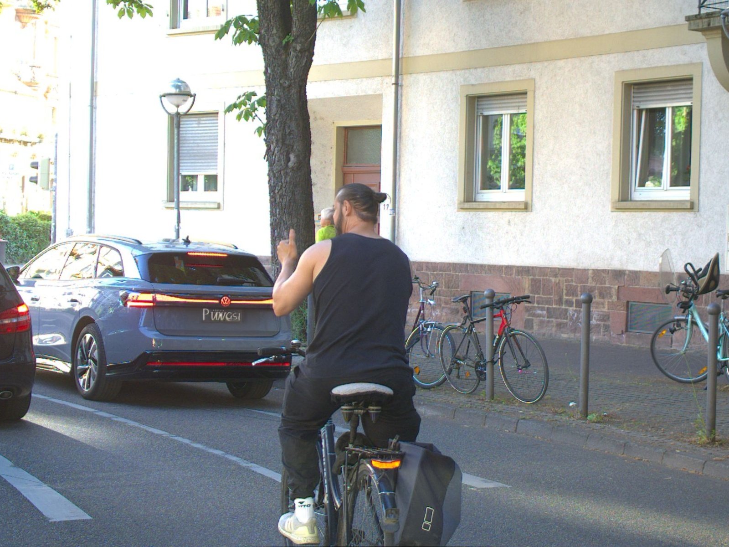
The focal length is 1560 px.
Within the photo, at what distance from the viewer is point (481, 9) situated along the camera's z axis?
2258 cm

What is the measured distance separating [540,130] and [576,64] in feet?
3.52

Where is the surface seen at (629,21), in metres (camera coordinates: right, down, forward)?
(3.44, -3.26, 20.30)

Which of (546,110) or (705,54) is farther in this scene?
(546,110)

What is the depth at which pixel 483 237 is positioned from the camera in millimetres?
22537

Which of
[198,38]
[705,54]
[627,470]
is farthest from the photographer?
[198,38]

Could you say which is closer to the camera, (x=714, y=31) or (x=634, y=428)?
(x=634, y=428)

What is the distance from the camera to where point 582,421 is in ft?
42.7

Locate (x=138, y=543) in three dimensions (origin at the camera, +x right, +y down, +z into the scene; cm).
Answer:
(-115, 136, 792)

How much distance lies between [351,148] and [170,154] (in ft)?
12.5

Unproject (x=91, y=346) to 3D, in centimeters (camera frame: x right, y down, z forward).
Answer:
(-257, 68, 1471)

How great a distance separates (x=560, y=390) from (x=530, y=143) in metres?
12.8

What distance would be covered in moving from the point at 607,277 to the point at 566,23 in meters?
3.51

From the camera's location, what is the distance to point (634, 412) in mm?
13581

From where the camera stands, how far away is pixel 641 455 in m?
11.6

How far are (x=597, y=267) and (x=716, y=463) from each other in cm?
1006

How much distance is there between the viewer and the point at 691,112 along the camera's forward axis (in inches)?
783

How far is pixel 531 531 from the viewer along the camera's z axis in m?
8.40

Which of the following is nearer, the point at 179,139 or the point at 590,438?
the point at 590,438

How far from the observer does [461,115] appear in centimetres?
2289

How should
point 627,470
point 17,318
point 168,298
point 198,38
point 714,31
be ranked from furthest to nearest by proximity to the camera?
point 198,38 > point 714,31 > point 168,298 > point 17,318 > point 627,470

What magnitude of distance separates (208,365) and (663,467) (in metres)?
4.37

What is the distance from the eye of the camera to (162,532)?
8.18 metres
